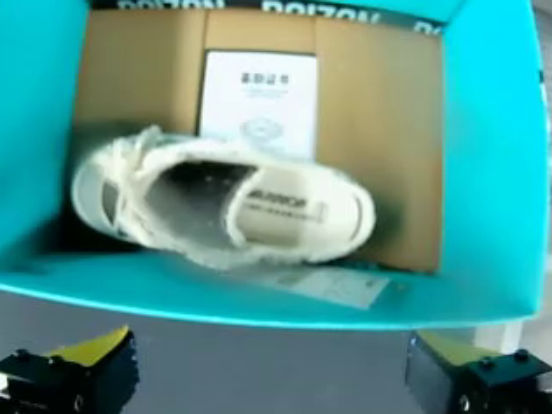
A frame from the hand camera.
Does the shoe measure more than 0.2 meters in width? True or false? False.
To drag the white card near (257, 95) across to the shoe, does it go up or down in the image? down
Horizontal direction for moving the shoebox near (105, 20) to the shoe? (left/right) right
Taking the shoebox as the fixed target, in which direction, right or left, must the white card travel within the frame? left
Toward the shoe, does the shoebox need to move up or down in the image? down
